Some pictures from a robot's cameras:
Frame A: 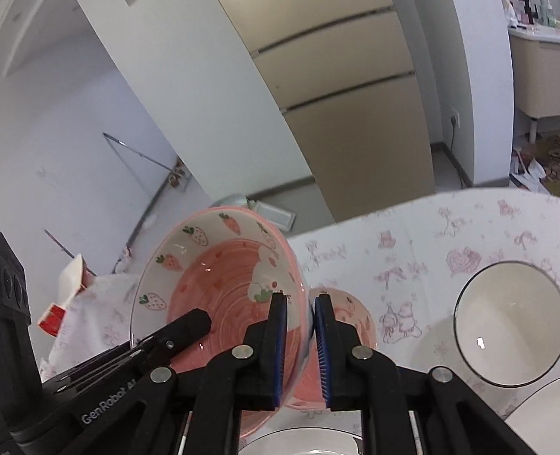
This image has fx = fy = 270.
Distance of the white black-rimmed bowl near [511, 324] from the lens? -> Approximately 17.7 cm.
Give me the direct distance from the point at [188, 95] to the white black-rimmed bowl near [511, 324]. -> Approximately 168.6 cm.
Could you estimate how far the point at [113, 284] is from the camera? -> Approximately 48.2 cm.
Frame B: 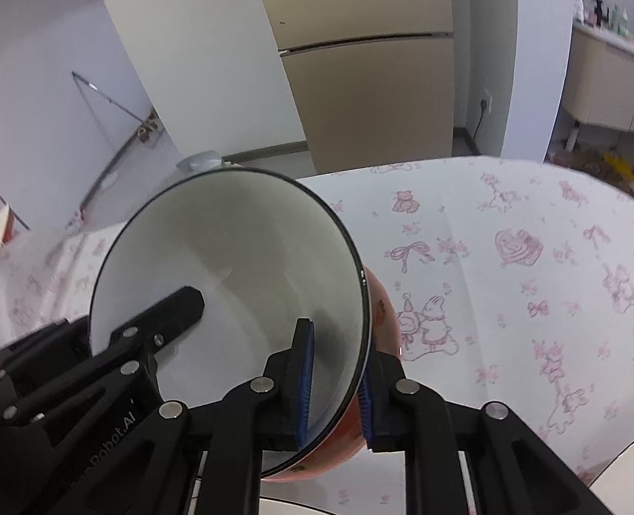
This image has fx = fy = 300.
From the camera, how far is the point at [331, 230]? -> Approximately 10.2 cm.
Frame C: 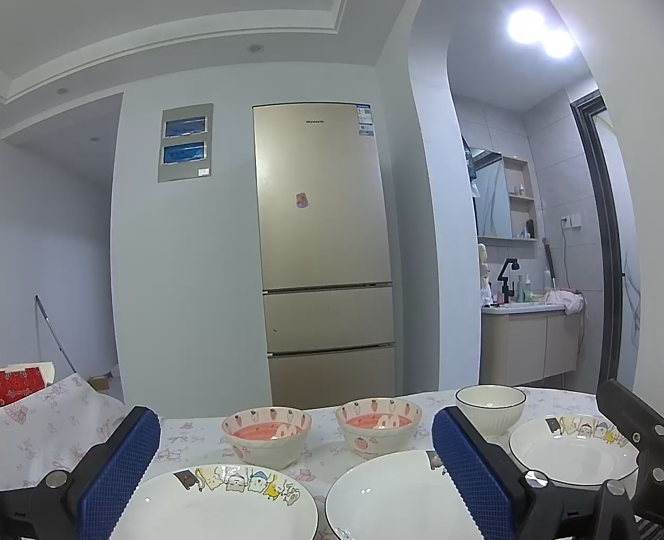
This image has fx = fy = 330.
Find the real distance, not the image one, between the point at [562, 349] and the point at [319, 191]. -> Approximately 163.3 cm.
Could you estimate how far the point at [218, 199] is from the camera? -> Approximately 172.8 cm.
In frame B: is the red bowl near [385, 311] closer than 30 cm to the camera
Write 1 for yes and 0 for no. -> 1
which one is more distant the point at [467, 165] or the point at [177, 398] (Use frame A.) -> The point at [467, 165].
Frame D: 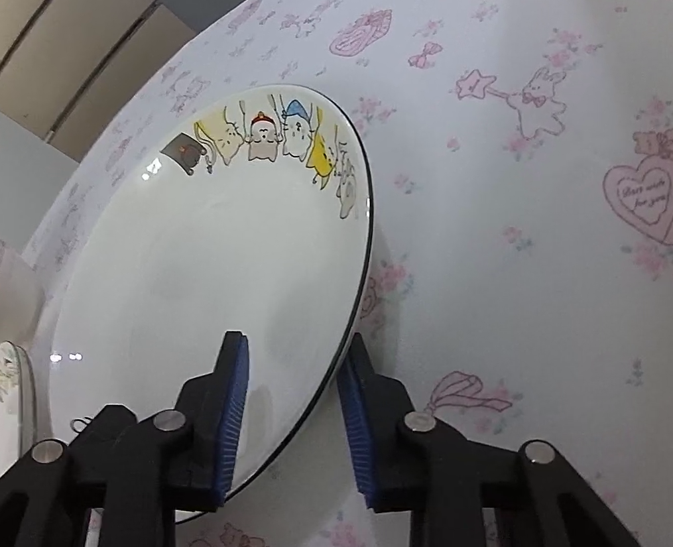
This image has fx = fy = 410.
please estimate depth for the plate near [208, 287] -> Approximately 18.1 cm.
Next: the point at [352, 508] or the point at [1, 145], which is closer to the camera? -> The point at [352, 508].
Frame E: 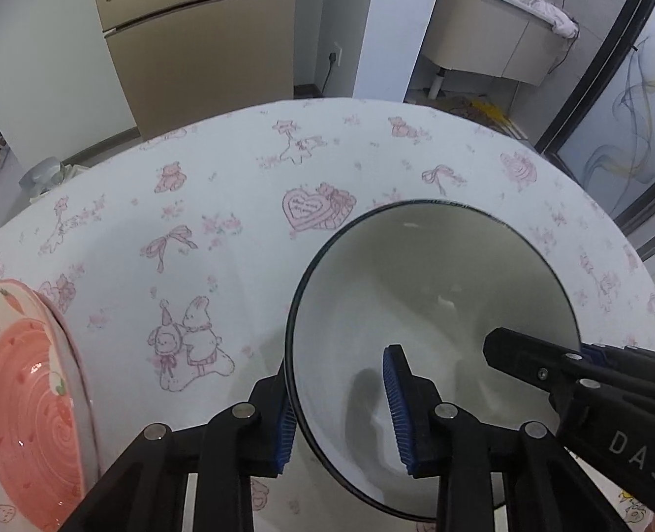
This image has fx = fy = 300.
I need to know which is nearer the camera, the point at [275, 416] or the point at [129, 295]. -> The point at [275, 416].
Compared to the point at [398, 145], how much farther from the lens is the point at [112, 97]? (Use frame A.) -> Approximately 143.1 cm.
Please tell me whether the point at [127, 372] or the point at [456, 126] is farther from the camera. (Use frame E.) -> The point at [456, 126].
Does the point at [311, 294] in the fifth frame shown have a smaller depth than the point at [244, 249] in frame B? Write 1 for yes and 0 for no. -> 1
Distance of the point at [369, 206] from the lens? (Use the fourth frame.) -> Approximately 11.6 cm.
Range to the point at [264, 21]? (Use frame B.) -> Approximately 99.8 cm.
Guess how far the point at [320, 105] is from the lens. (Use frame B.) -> Approximately 86.1 cm.
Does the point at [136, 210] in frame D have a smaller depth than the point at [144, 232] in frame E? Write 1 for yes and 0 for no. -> 0
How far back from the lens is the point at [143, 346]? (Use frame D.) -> Approximately 19.0 cm.
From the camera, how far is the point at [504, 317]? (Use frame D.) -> Approximately 11.0 cm.
